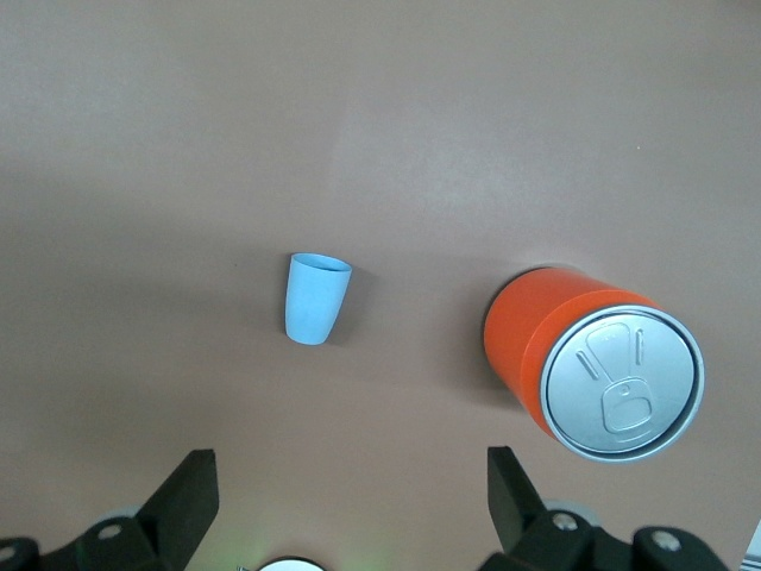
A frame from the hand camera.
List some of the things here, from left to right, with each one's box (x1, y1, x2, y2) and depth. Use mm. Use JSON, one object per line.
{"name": "blue plastic cup", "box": [285, 253, 352, 345], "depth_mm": 568}
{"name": "orange soda can", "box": [484, 268, 705, 463], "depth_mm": 445}

